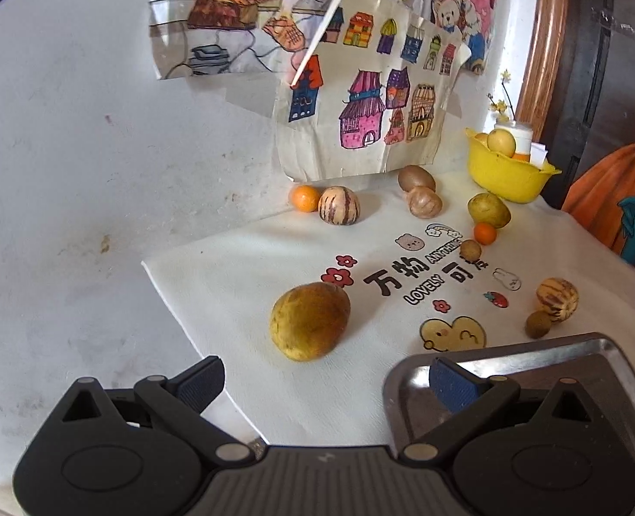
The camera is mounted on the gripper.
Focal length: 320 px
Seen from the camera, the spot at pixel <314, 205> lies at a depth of 39.8 centimetres.
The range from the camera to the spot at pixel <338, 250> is 35.5 centimetres.
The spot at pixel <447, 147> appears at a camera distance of 59.8 centimetres.
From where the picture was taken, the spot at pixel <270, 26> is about 26.2 centimetres away.
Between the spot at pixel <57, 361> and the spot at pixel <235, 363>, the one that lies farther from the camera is the spot at pixel <57, 361>.
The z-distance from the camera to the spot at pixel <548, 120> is 66.2 centimetres.
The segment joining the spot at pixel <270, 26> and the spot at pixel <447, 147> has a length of 45.9 centimetres.
